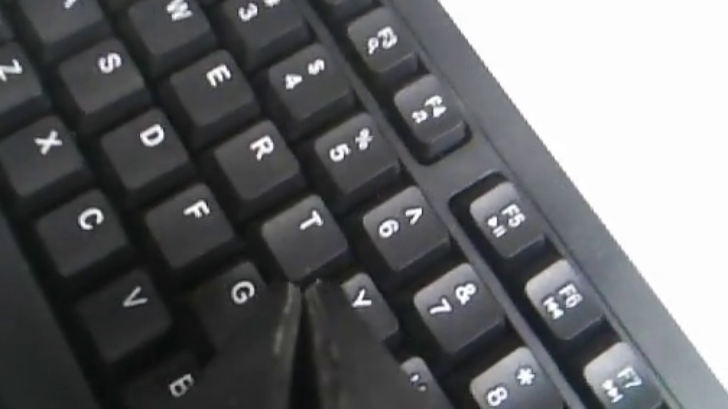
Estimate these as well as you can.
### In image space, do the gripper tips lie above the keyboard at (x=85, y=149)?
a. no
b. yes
a.

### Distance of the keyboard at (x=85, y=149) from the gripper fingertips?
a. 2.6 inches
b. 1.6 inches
a.

